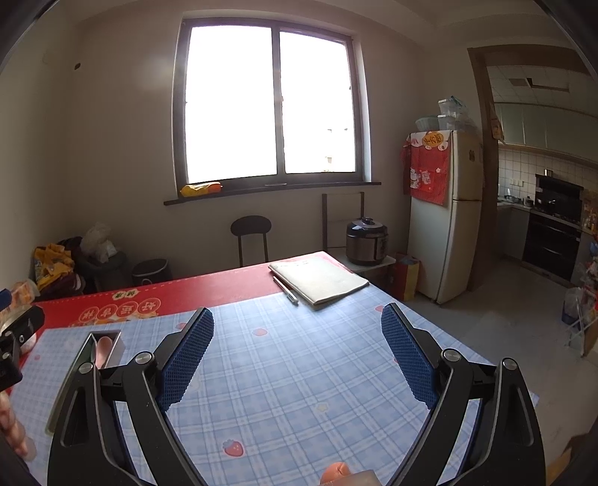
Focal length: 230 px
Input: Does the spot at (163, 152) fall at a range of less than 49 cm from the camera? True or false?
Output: False
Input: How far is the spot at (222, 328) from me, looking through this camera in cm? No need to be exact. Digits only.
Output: 45
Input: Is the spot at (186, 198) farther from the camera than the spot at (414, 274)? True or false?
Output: False
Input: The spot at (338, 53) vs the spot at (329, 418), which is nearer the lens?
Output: spot at (329, 418)
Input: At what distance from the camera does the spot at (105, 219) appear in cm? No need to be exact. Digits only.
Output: 105
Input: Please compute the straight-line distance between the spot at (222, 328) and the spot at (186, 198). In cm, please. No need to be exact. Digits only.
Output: 103
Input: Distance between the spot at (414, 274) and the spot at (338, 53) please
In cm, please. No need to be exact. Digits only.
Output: 201
